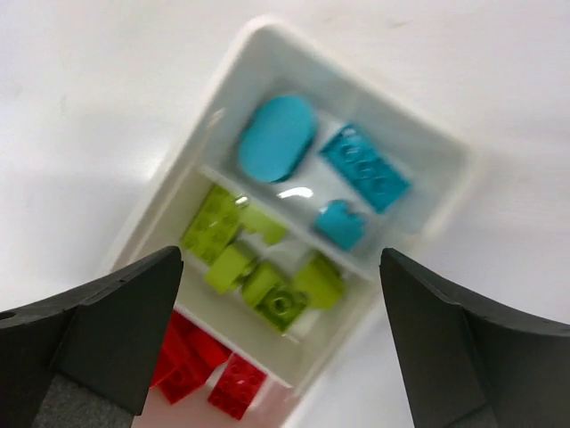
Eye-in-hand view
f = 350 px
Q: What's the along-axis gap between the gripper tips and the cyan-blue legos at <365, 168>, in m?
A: 0.101 meters
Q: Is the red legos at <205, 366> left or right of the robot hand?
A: Left
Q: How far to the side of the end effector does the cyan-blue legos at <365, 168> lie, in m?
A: 0.056 meters right
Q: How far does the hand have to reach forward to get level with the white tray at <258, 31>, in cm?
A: 10.7 centimeters
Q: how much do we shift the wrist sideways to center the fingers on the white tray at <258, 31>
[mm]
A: 13 millimeters left
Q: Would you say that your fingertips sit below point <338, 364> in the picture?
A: No
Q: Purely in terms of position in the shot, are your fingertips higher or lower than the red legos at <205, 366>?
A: Higher
